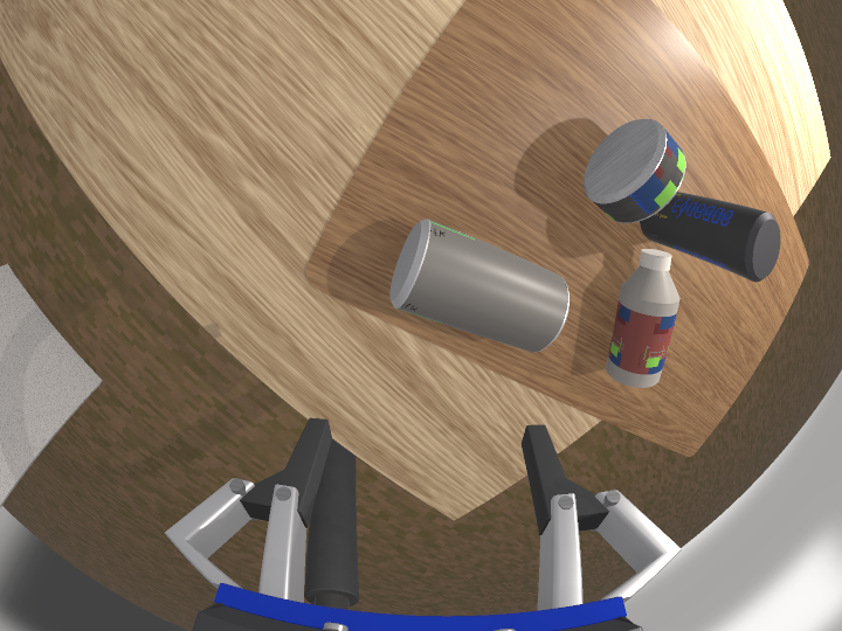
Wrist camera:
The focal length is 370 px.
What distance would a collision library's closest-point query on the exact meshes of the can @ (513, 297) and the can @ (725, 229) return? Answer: ~110 millimeters
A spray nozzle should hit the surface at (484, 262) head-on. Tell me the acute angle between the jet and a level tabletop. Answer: ~46 degrees
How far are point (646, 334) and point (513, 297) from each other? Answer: ~149 millimeters
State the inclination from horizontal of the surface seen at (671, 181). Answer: ~4 degrees
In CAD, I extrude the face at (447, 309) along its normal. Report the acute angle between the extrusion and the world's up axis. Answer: ~27 degrees
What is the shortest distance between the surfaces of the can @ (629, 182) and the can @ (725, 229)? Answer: ~37 millimeters
